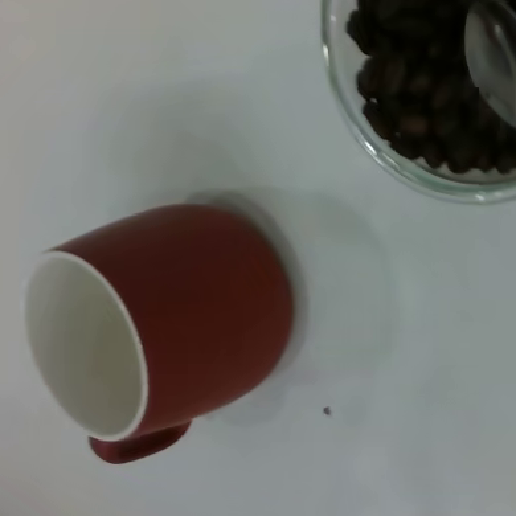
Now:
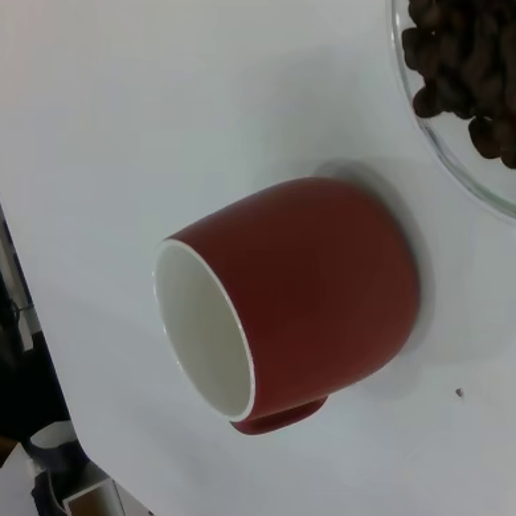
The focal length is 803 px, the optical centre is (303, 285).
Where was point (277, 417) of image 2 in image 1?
[146, 441]
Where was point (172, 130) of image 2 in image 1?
[20, 160]
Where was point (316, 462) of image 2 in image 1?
[162, 502]
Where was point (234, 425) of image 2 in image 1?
[102, 449]
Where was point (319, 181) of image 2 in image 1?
[199, 207]
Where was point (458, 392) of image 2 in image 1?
[326, 410]
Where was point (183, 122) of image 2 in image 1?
[34, 152]
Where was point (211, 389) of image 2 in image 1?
[84, 409]
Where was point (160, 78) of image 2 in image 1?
[11, 108]
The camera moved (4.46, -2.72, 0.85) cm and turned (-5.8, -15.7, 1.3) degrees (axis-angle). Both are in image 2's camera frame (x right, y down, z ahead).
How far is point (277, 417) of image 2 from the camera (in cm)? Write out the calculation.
Match in image 1: (146, 441)
Lens distortion: small
Without the rotation = (146, 441) rotated by (5.8, 15.7, -1.3) degrees = (371, 357)
Shift in x = 371 - 277 = 94 px
Pixels from centre = 371 - 303 = 68 px
Depth = (focal length * move right - pixels from centre * move ahead) / shift = (803 * 4.46 - 68 * 0.85) / 94 = (3581.38 - 57.8) / 94 = 3523.58 / 94 = 37.5 cm
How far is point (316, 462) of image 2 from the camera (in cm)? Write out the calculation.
Match in image 1: (162, 502)
Lens distortion: small
Without the rotation = (162, 502) rotated by (5.8, 15.7, -1.3) degrees = (388, 415)
Shift in x = 388 - 316 = 72 px
Pixels from centre = 388 - 303 = 85 px
Depth = (focal length * move right - pixels from centre * move ahead) / shift = (803 * 4.46 - 85 * 0.85) / 72 = (3581.38 - 72.25) / 72 = 3509.13 / 72 = 48.7 cm
